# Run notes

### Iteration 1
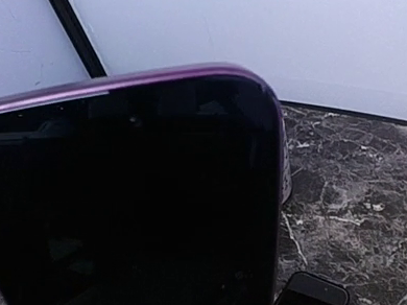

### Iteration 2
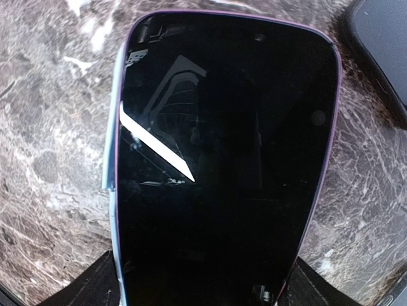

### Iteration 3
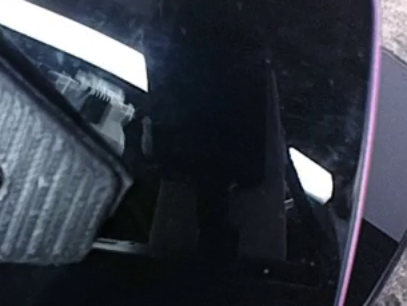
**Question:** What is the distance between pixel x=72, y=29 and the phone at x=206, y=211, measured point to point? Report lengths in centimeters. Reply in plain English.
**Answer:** Measured in 3D, the distance from pixel x=72, y=29 to the phone at x=206, y=211 is 3.6 cm.

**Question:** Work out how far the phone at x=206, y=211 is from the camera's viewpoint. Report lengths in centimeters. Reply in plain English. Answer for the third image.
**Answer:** The camera's distance to the phone at x=206, y=211 comes out to 7.6 cm.

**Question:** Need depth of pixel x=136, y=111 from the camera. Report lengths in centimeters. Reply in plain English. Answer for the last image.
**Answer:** Pixel x=136, y=111 appears at a camera distance of 7.2 cm.

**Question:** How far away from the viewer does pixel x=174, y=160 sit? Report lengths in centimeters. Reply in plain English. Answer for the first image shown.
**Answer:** Relative to the camera, pixel x=174, y=160 sits at a depth of 6.7 cm.

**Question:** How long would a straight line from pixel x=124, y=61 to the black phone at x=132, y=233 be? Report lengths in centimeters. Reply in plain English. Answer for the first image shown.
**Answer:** The direct distance between pixel x=124, y=61 and the black phone at x=132, y=233 works out to 79.2 cm.

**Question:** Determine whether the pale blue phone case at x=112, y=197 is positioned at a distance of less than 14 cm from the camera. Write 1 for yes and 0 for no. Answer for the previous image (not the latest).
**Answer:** 1

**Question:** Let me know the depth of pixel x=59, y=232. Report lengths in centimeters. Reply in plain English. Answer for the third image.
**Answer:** The scene depth at pixel x=59, y=232 is 6.2 cm.

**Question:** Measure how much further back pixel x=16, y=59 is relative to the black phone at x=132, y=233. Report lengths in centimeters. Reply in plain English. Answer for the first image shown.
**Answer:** Compared with the black phone at x=132, y=233, pixel x=16, y=59 is farther from the lens by 61.3 cm.

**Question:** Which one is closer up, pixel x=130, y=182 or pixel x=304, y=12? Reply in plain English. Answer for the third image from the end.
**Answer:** Out of pixel x=130, y=182 and pixel x=304, y=12, closest to the camera is pixel x=130, y=182.

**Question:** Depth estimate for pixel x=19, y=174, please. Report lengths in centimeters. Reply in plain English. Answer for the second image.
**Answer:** The estimated depth of pixel x=19, y=174 from the camera is 8.8 cm.

